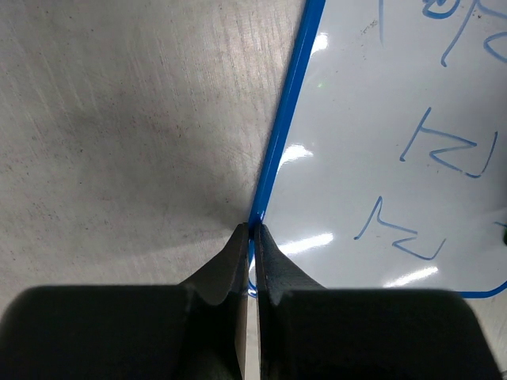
- forward gap from the fingertips along the tool axis to the whiteboard at (388, 190): 2 cm
- Euclidean distance to the scribble at (397, 245) from fingertips: 9 cm
- the whiteboard at (388, 190) L/R of the jaws: right
